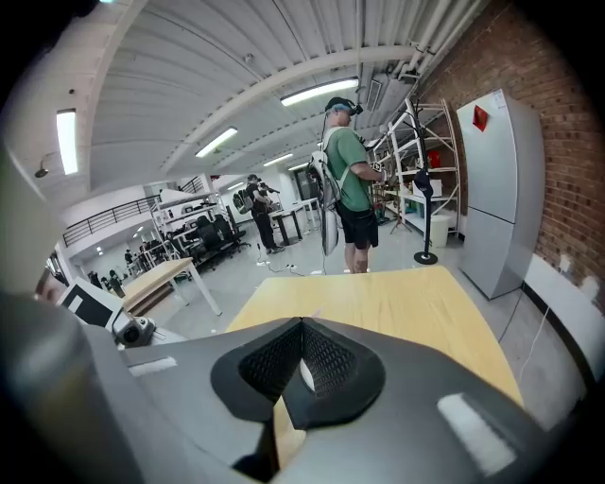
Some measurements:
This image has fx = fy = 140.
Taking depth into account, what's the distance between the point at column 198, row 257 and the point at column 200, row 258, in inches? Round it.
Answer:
That's roughly 8 inches.
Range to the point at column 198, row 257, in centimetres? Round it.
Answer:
282 centimetres or so.
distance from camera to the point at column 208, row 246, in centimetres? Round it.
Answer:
Roughly 310 centimetres from the viewpoint.
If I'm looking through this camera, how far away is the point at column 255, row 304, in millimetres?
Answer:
I'd say 402 millimetres.
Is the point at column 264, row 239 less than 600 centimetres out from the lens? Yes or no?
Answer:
Yes
